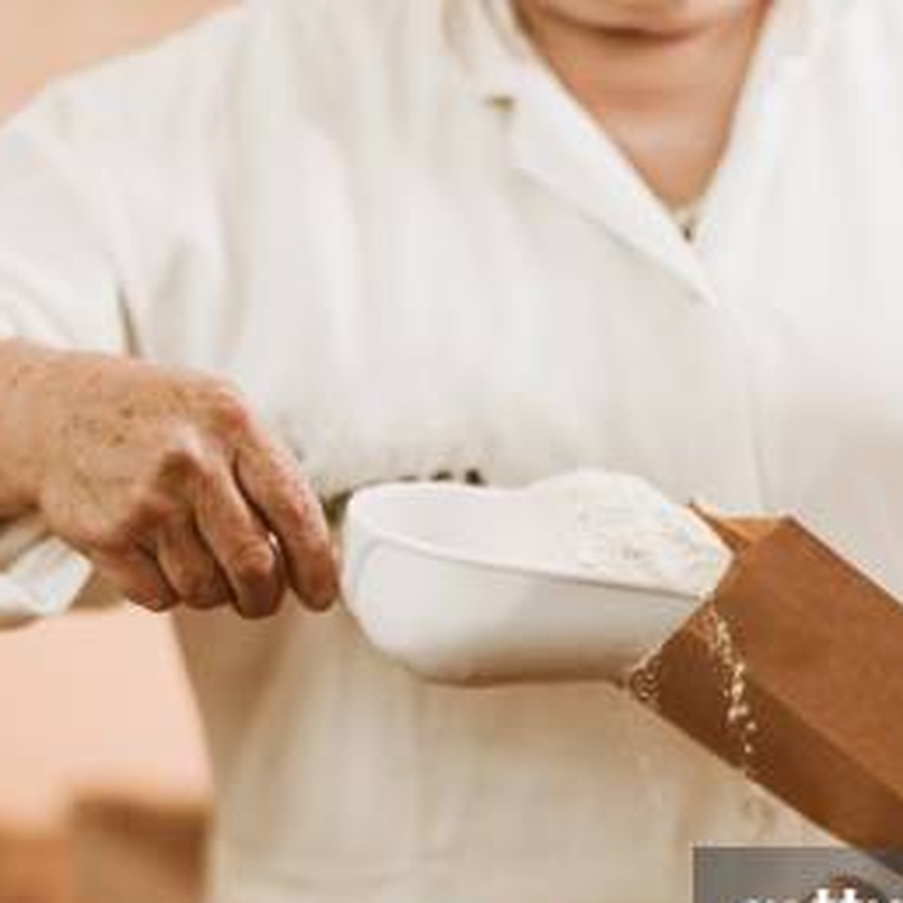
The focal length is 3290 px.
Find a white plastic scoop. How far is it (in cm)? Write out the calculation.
Position in the image: (523, 575)
Edge pixels: (344, 579), (722, 568)
Span in pixels = √((722 - 344)² + (579 - 568)²) = 378 px
Physical span ≈ 14.5 cm
Depth = focal length × physical span / span in pixels = 3290 × 14.5 / 378 = 126.2 cm
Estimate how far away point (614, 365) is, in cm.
137.9
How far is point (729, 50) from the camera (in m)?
1.398
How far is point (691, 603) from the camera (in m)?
1.246
